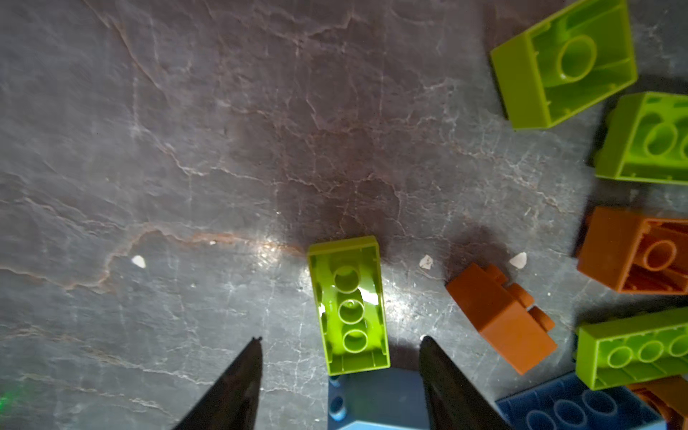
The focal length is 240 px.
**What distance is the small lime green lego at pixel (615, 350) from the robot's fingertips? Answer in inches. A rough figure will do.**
6 inches.

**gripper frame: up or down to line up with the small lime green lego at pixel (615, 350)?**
Down.

